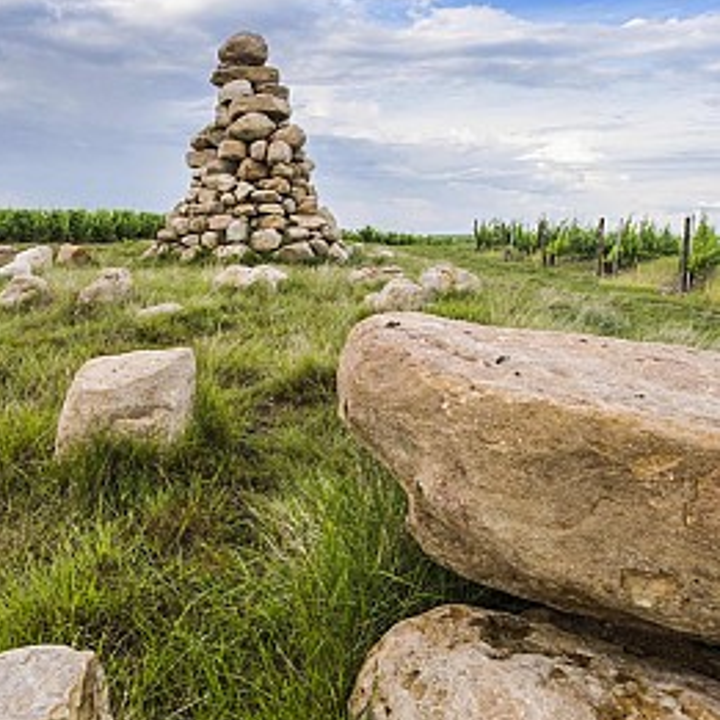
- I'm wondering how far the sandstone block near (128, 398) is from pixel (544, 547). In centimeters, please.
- 185.5 centimeters.
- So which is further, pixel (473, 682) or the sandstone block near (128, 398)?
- The sandstone block near (128, 398).
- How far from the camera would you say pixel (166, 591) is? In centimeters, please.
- 286.0 centimeters.
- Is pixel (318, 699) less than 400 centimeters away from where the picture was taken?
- Yes.
